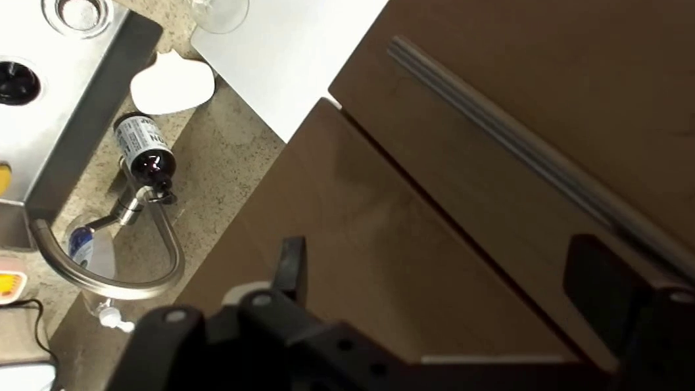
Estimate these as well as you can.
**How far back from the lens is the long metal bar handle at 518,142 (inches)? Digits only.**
7.8

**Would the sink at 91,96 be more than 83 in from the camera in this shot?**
no

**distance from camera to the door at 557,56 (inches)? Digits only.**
7.8

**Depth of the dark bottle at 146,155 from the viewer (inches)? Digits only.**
31.1

